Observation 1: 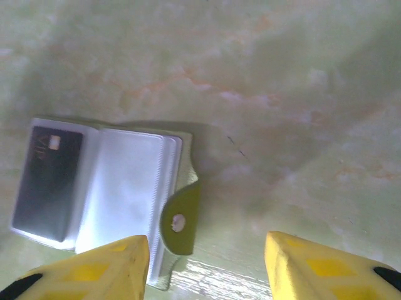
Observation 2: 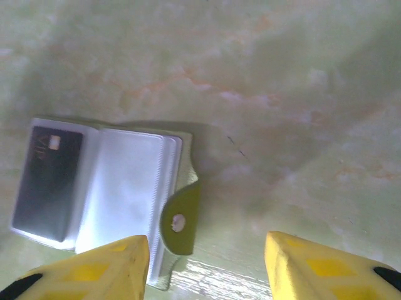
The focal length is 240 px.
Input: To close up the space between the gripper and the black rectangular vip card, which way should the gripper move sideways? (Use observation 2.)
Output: left
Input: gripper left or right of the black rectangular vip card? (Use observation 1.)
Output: right
